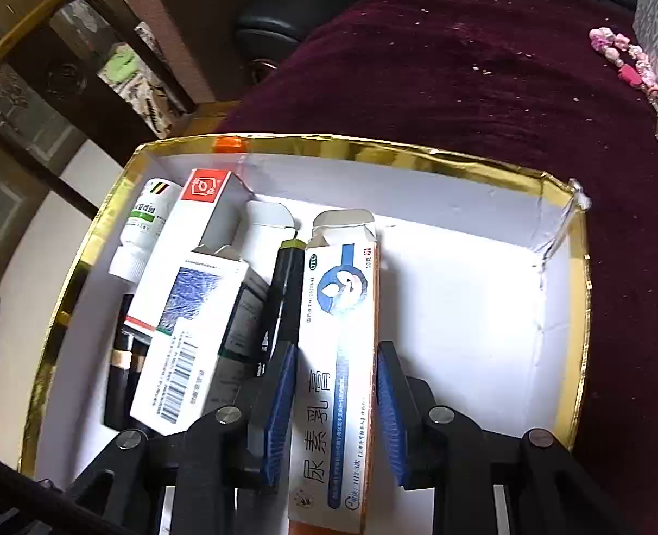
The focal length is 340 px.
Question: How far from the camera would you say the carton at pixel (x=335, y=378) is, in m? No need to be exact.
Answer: roughly 0.11 m

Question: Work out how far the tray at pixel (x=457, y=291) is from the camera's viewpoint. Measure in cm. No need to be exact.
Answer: roughly 14 cm

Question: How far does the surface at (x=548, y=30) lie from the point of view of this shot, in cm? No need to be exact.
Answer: roughly 20 cm

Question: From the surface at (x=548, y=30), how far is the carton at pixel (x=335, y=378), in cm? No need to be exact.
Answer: roughly 34 cm

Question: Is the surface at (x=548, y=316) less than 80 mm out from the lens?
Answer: nope

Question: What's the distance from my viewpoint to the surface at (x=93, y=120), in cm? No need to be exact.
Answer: roughly 53 cm

